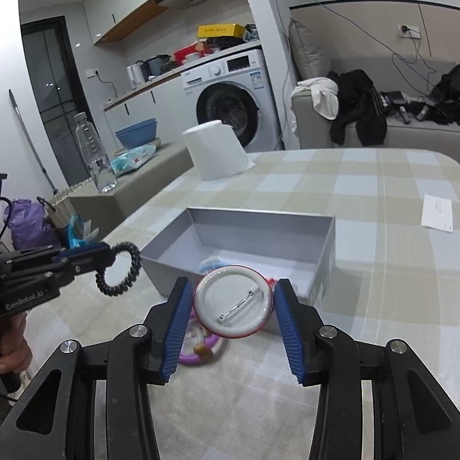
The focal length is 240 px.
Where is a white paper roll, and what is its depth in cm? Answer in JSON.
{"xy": [217, 154], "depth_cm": 52.2}
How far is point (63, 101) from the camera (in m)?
1.682
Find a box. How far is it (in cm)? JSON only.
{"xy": [213, 30], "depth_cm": 126.6}
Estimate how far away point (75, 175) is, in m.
1.974
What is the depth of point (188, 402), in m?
0.154
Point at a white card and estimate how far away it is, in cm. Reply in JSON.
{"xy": [436, 209], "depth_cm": 25.9}
